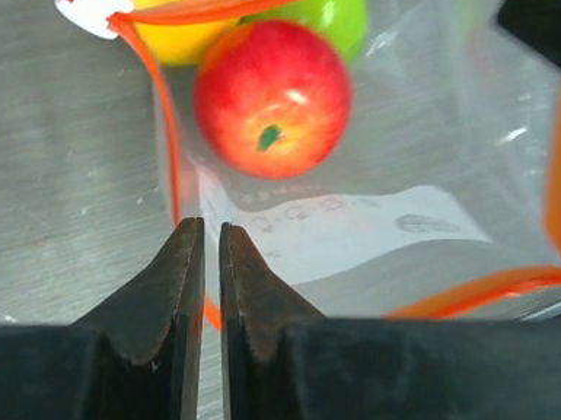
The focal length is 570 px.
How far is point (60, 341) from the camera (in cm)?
3.5
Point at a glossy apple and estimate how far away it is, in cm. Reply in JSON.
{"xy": [335, 12], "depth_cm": 31.0}
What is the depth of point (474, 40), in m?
0.446
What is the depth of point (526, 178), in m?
0.468
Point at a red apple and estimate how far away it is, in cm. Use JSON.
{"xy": [273, 92], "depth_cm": 26.4}
